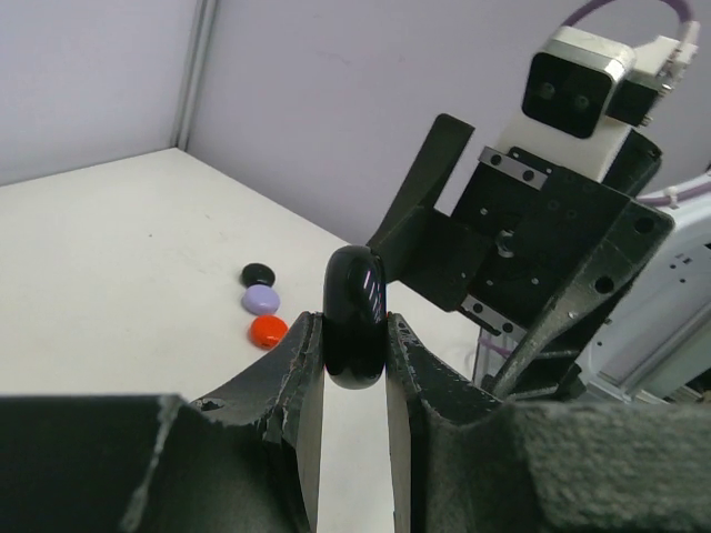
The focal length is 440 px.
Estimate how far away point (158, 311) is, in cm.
52.0
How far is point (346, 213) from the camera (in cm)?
87.0
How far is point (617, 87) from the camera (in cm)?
19.7
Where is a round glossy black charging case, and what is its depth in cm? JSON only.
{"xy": [356, 317], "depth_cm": 13.0}
